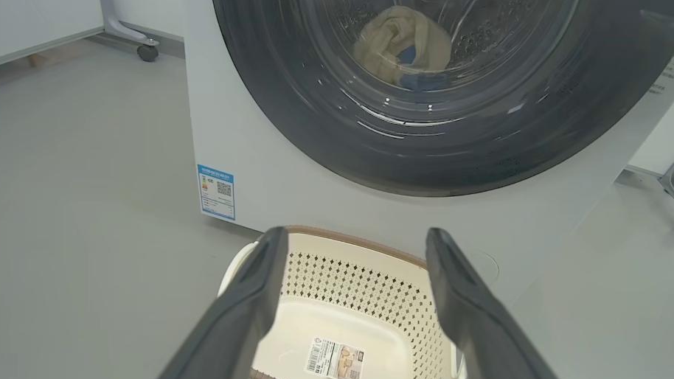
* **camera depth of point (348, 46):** 45.5 centimetres
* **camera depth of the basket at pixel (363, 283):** 54.0 centimetres
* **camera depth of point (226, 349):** 7.0 centimetres
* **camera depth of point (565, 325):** 61.6 centimetres
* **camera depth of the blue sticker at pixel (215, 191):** 61.9 centimetres
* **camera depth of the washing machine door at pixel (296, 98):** 45.1 centimetres
